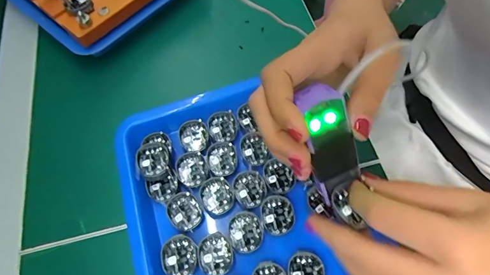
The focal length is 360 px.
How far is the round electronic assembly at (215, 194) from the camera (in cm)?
27.9
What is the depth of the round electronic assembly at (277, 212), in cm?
27.1
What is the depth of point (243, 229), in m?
0.263
